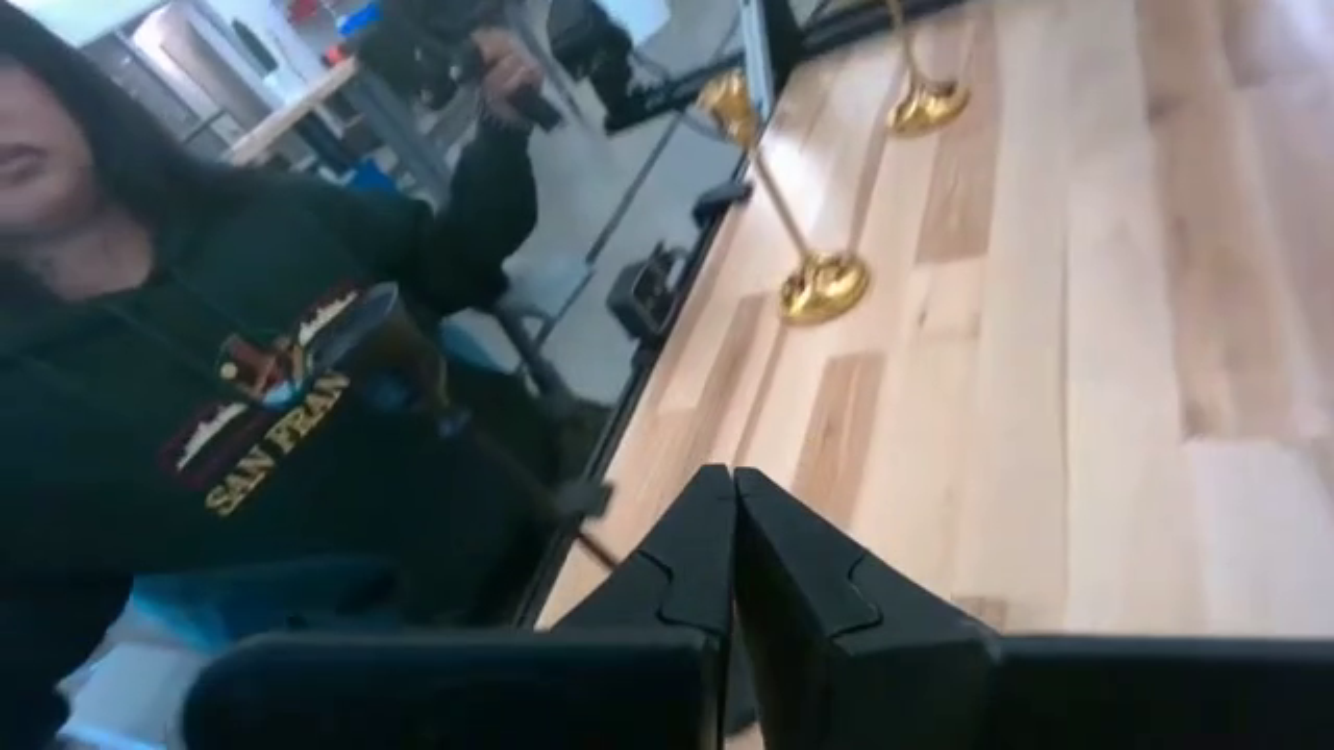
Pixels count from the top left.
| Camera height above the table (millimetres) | 283 |
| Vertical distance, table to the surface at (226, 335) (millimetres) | 189 |
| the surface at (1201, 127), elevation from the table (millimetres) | 0 |
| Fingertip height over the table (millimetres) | 203 |
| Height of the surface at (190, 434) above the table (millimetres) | 166 |
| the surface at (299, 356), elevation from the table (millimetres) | 152 |
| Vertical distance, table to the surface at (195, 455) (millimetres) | 156 |
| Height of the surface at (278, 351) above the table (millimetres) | 162 |
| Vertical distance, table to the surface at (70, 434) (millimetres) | 207 |
